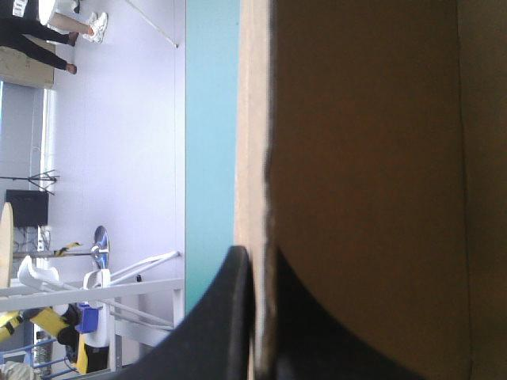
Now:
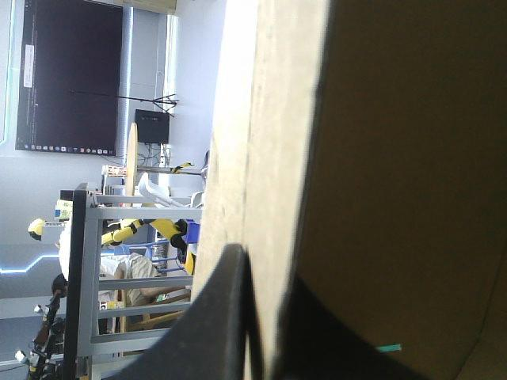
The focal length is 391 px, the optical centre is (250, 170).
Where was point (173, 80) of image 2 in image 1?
[51, 156]
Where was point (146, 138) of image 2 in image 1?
[20, 222]
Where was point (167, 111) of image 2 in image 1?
[45, 188]
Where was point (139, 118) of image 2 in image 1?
[10, 199]
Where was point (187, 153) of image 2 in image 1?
[71, 234]
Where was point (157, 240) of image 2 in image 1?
[36, 342]
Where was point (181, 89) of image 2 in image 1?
[61, 165]
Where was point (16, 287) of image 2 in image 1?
out of view
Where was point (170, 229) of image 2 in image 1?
[57, 322]
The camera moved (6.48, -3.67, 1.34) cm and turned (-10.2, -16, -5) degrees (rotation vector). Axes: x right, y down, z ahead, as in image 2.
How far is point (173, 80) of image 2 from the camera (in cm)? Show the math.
Match in image 1: (51, 156)
Lens distortion: small
Corrected for the turn = (51, 156) rotated by (10.2, 16, 5) degrees = (176, 78)
Disparity in x = 176 − 173 = 3 px, too small to triangulate
Depth ≈ 543.0 cm
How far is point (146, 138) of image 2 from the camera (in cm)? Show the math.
Match in image 1: (20, 222)
Lens distortion: small
Corrected for the turn = (20, 222) rotated by (10.2, 16, 5) degrees = (149, 136)
Disparity in x = 149 − 146 = 3 px, too small to triangulate
Depth ≈ 543.2 cm
